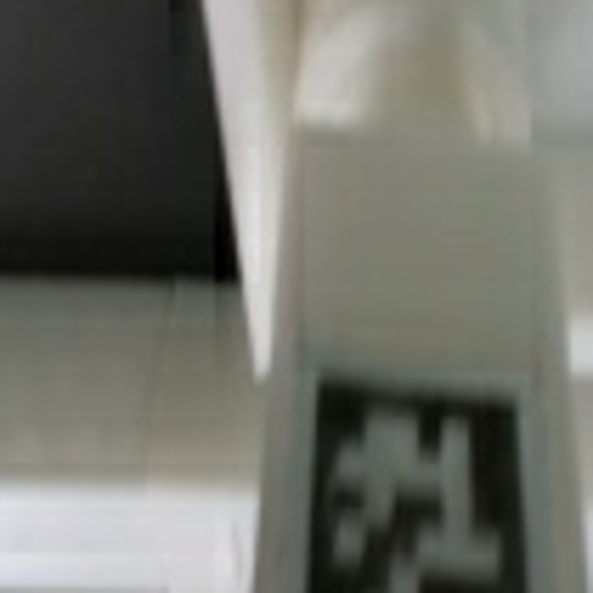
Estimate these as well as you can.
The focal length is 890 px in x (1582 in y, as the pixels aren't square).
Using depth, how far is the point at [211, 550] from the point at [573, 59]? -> 0.081 m
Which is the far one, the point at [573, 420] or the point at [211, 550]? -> The point at [211, 550]
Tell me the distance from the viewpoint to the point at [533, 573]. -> 0.080 m
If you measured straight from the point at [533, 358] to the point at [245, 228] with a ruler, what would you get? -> 0.050 m
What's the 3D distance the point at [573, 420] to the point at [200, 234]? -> 0.099 m
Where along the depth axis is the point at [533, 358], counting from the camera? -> 0.090 m
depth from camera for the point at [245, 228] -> 0.128 m
